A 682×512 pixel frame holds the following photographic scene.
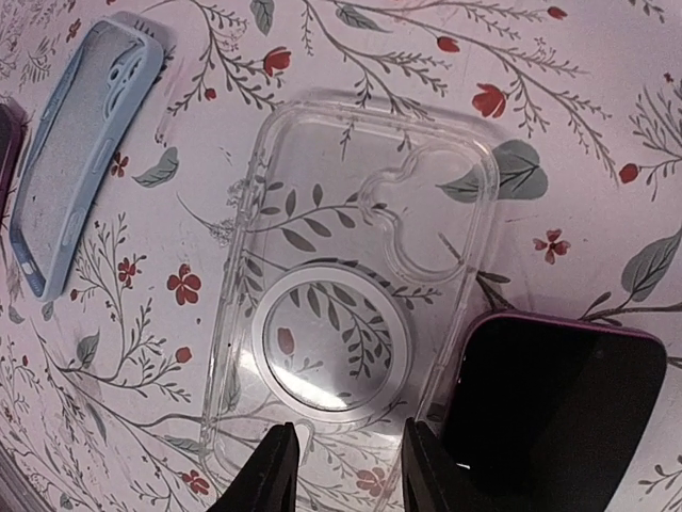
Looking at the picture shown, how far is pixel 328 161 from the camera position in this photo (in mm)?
117

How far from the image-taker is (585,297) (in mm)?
96

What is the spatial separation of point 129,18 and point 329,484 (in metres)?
0.243

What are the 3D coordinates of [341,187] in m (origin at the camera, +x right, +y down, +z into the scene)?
(0.000, -0.021, 0.116)

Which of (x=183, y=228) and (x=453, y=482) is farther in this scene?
(x=183, y=228)

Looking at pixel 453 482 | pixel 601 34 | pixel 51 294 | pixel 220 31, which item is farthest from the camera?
pixel 51 294

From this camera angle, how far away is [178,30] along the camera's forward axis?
0.134m

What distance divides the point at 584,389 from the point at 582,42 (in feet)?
0.374

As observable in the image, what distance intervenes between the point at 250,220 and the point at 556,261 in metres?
0.102

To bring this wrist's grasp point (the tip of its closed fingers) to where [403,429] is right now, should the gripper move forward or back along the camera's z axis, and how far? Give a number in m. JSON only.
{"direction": "forward", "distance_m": 0.019}

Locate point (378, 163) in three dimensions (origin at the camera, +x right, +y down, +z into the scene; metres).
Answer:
(0.011, -0.028, 0.112)

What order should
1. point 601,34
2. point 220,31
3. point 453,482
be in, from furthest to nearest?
point 220,31 → point 601,34 → point 453,482

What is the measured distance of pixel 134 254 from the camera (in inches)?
5.56

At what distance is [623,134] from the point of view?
0.090 m

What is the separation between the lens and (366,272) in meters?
0.114

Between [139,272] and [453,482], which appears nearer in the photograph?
[453,482]

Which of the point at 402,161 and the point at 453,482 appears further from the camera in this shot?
the point at 402,161

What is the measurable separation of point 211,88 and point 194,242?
0.062 meters

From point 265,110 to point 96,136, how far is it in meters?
0.095

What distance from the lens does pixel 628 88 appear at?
0.288 ft

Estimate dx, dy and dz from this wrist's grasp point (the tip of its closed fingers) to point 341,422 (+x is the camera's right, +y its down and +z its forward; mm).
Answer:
(-2, 7, 25)

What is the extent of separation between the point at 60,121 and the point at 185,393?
166 millimetres

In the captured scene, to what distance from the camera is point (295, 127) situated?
119 mm

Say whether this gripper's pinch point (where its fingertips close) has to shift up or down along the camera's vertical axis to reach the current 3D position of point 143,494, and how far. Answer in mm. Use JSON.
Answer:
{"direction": "down", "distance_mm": 82}

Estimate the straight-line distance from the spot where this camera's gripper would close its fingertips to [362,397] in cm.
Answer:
2.3

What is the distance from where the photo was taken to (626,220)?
0.299 feet

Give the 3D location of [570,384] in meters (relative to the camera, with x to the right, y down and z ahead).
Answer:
(0.067, 0.039, 0.088)
